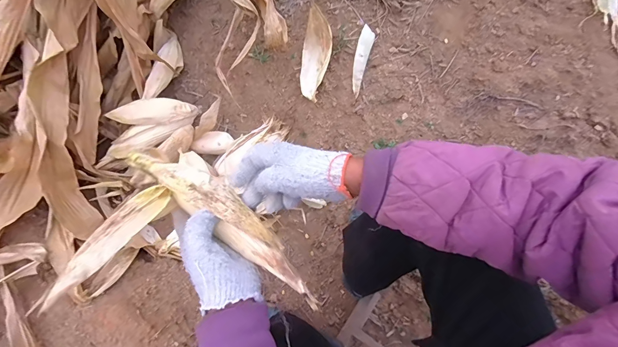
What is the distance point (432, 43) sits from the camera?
711 millimetres

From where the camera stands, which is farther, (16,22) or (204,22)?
(204,22)

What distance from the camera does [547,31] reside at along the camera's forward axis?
0.643m

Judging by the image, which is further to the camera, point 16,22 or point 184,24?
point 184,24

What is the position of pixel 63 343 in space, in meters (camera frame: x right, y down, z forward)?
(-0.465, 0.322, 0.606)

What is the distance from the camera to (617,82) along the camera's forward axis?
0.608 meters

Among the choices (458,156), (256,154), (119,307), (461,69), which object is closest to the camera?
(458,156)

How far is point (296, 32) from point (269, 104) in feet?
0.624

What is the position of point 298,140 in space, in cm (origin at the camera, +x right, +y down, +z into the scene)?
(-2.7, -8.5, 81.8)

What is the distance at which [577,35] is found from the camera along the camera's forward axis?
0.623 meters

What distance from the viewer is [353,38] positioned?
747mm

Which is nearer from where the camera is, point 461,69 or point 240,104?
point 461,69

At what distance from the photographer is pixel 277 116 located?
81.9 cm

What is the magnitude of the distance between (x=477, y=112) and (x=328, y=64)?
342mm

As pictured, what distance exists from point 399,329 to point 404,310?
0.150 ft

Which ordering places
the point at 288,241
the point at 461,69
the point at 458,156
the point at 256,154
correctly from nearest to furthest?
the point at 458,156
the point at 256,154
the point at 461,69
the point at 288,241

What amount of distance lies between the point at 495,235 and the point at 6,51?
953 mm

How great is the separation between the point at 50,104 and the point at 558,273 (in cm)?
84.5

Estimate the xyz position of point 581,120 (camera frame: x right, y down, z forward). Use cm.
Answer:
(51.8, -10.1, 61.8)

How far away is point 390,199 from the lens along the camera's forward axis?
317mm

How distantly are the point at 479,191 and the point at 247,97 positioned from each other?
0.672 metres

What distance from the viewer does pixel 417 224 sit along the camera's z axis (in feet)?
1.038

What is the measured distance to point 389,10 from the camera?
0.737 meters
